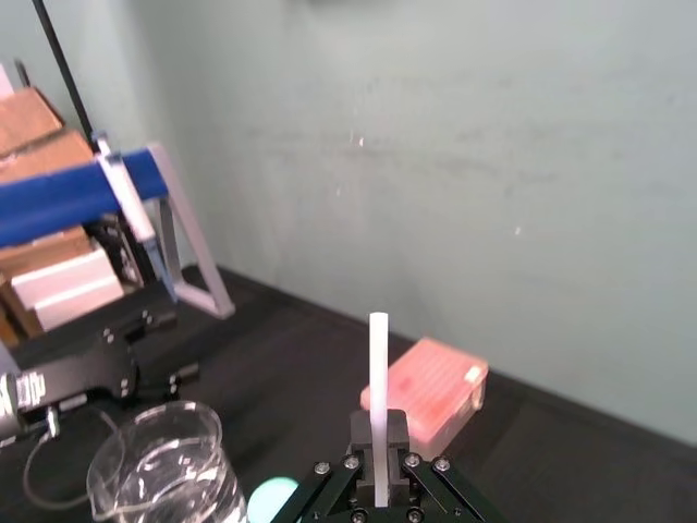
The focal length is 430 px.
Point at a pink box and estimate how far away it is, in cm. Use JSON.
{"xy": [437, 380], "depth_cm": 44.0}
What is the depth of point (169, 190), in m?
0.628
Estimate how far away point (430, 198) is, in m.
0.803
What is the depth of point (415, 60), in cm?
70.7
